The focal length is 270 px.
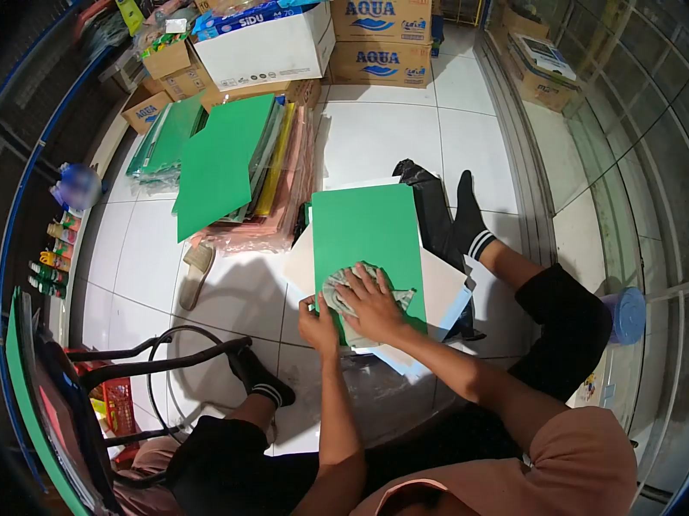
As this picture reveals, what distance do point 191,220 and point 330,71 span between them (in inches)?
28.13

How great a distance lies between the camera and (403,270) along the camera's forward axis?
20.50 inches

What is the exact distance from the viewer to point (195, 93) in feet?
2.553

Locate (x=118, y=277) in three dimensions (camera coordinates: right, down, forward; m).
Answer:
(-0.950, 0.095, 0.802)

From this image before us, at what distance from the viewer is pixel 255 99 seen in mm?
566

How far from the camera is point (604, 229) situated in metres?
0.438

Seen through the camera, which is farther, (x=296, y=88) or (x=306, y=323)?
(x=296, y=88)

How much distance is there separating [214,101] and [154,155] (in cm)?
29.0

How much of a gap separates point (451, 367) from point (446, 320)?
0.413 feet

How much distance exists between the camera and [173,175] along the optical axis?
723mm

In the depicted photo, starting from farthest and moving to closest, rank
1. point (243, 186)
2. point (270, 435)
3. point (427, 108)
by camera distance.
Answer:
point (427, 108)
point (270, 435)
point (243, 186)

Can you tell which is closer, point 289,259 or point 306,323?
point 306,323

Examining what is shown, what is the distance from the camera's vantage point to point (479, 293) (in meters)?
0.595

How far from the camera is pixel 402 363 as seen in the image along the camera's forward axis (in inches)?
18.52

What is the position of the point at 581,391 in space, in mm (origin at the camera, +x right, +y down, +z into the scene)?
(514, 307, 347)

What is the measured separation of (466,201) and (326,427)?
1.931 feet

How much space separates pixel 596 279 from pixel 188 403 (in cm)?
118.4

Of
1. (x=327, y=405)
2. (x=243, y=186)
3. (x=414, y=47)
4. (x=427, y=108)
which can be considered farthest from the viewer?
(x=427, y=108)

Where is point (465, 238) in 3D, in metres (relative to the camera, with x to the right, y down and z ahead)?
(0.286, -0.044, 0.583)

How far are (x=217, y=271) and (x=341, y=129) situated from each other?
1.923 ft

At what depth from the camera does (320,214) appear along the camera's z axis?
578 mm

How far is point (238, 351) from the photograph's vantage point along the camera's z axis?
1.953ft
